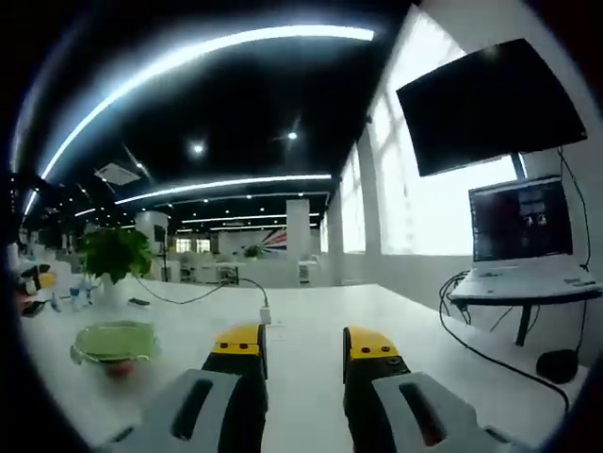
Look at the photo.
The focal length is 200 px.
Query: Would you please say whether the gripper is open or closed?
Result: The gripper is open.
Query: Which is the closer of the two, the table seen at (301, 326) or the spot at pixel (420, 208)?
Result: The table seen at (301, 326)
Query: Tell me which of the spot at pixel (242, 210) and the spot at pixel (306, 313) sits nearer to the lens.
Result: The spot at pixel (306, 313)
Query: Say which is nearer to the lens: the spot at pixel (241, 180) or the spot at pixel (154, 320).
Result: The spot at pixel (154, 320)
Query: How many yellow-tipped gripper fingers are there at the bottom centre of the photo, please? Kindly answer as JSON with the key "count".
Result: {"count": 2}
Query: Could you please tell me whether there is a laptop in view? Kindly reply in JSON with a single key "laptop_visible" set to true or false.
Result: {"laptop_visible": true}
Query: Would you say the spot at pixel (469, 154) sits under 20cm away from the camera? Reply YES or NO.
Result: NO
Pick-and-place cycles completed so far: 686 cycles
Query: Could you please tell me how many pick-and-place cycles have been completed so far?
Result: So far, 686 cycles have been completed.
